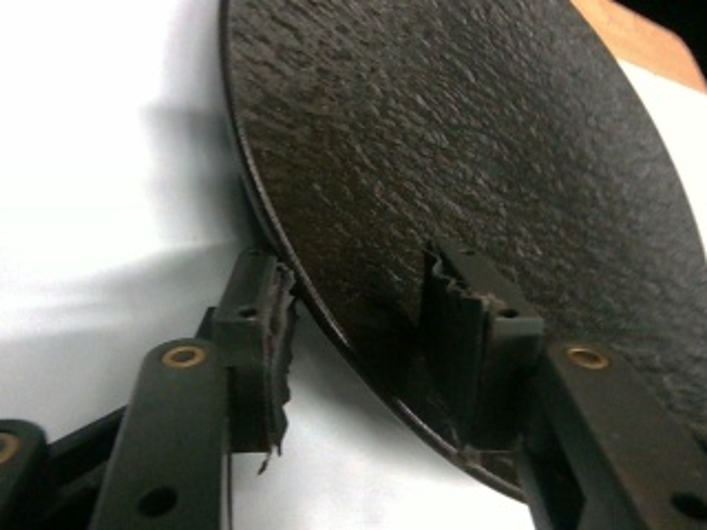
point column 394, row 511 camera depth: 11 cm.
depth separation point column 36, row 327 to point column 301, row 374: 3 cm.
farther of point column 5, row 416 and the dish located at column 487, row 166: The dish located at column 487, row 166.
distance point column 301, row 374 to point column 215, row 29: 9 cm.
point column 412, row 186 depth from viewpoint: 12 cm.
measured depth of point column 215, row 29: 13 cm.
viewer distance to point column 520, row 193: 16 cm.
